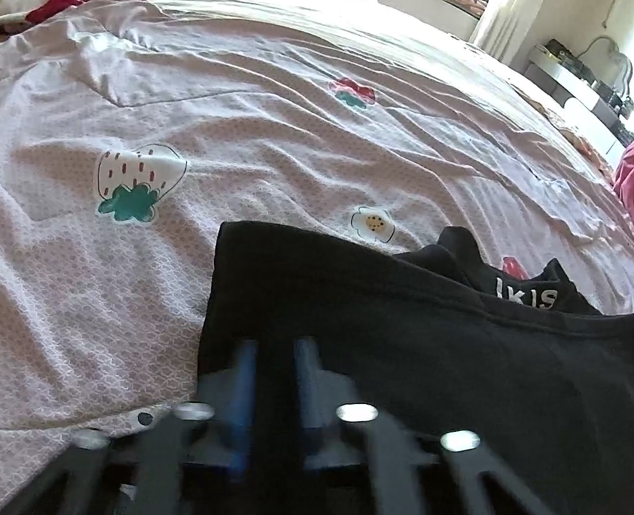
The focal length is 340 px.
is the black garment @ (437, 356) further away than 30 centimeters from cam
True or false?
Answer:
False.
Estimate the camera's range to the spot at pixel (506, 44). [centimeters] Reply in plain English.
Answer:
In this image, the depth of the spot at pixel (506, 44) is roughly 205.2 centimeters.
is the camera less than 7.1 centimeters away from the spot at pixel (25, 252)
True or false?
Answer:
False.
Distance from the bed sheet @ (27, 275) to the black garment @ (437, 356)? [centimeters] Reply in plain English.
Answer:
The distance from the black garment @ (437, 356) to the bed sheet @ (27, 275) is 19.9 centimeters.
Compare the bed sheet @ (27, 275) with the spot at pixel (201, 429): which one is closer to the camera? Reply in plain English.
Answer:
Between the bed sheet @ (27, 275) and the spot at pixel (201, 429), the one that comes first in depth is the spot at pixel (201, 429).
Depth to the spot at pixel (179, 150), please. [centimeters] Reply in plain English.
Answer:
The distance between the lens and the spot at pixel (179, 150) is 20.1 centimeters.
